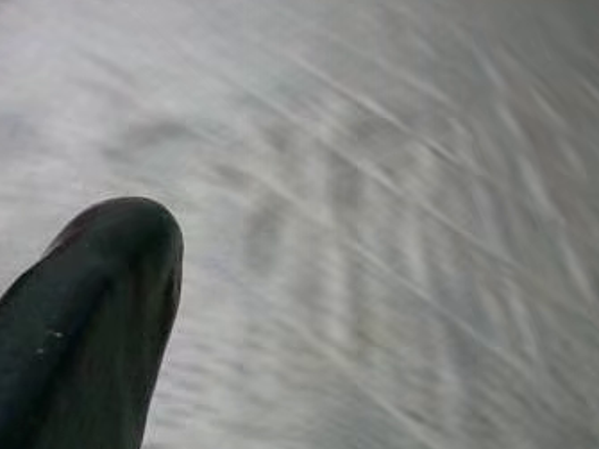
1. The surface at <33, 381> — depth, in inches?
2.5 in
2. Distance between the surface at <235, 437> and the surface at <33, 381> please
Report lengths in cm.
35.7 cm
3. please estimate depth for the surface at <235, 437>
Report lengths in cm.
40.5 cm
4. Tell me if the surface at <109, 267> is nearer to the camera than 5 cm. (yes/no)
no
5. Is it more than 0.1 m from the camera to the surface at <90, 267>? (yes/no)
no
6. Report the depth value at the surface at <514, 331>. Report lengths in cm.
50.6 cm
